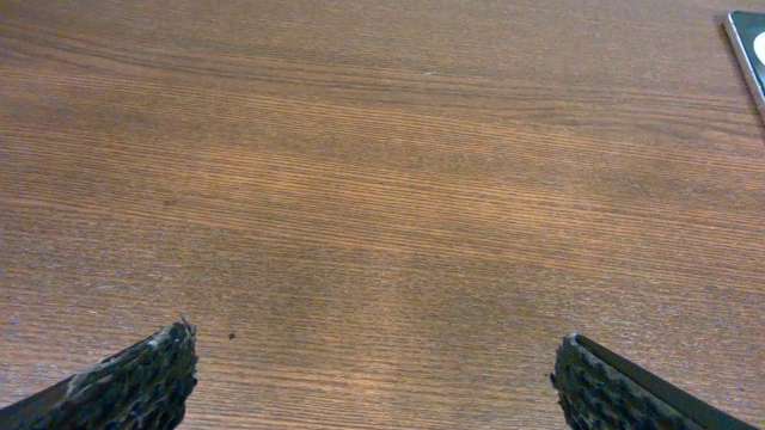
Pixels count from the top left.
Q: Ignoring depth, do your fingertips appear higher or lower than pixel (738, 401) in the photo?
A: higher
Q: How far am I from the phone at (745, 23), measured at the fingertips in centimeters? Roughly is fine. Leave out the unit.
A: 39
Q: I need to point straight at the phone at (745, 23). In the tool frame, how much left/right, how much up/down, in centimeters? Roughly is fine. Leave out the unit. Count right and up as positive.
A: (28, 7)
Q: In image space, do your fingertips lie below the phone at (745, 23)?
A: yes
